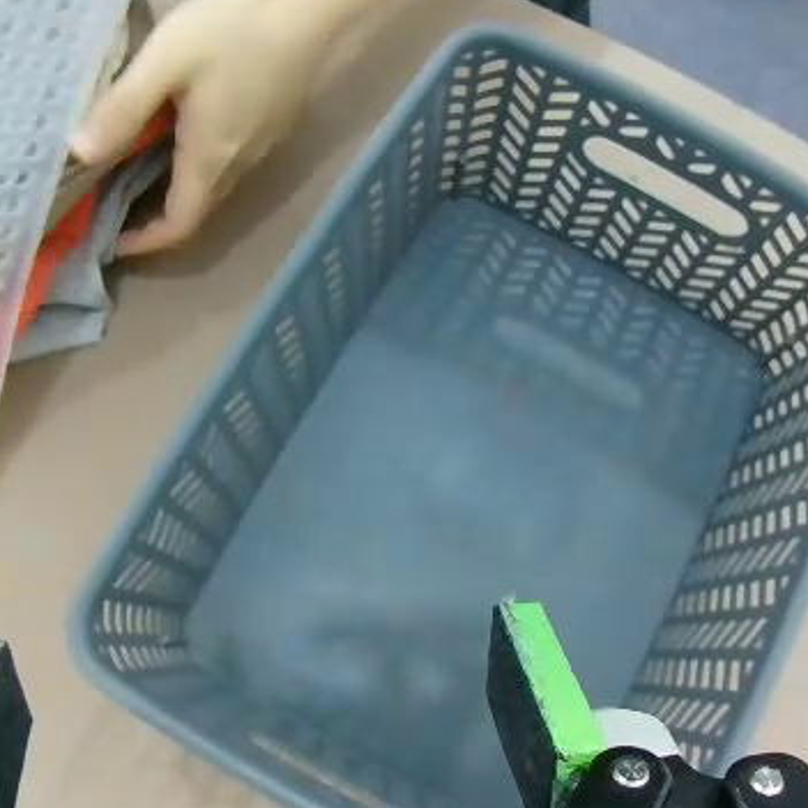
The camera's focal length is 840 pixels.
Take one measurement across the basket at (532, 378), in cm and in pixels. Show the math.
True size: about 22.2 cm
Edge pixels: (254, 323), (793, 637)
Apparent size = sqrt((793 - 254)^2 + (637 - 323)^2) = 624 px
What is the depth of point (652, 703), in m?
0.350
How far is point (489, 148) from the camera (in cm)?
40.2
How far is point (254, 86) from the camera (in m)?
0.334
